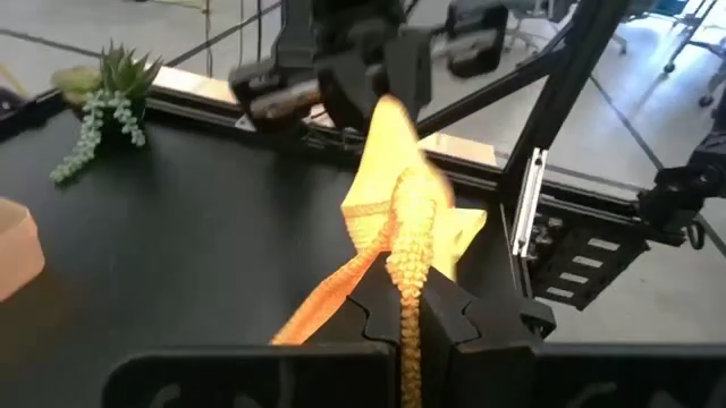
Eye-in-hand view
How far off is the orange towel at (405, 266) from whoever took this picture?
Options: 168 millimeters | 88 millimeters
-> 88 millimeters
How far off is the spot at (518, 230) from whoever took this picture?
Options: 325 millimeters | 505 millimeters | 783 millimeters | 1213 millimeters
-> 505 millimeters
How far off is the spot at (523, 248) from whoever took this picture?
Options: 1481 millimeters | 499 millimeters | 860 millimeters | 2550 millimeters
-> 499 millimeters
